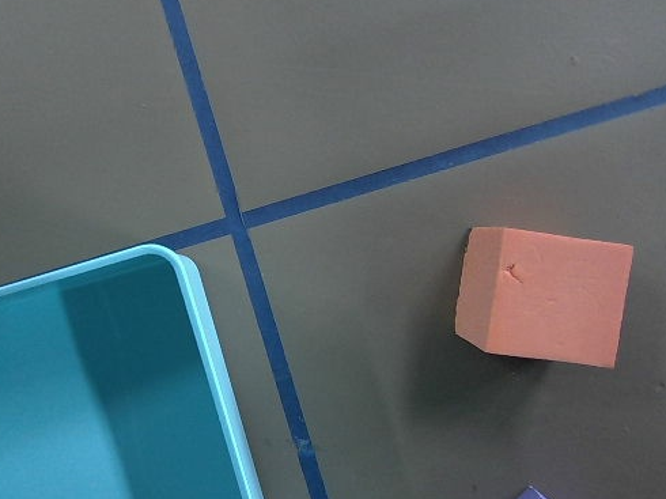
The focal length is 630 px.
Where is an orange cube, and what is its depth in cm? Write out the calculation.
Position in the image: (544, 294)
Endpoints: (533, 358), (551, 234)
Apparent size = √((551 - 533)² + (358 - 234)²) = 125 px
True size ≈ 6.0 cm
Distance from the camera = focal length × true size / apparent size = 630 × 6.0 / 125 = 30.2 cm
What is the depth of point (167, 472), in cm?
36.9
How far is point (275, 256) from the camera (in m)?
0.36
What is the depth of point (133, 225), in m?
0.36
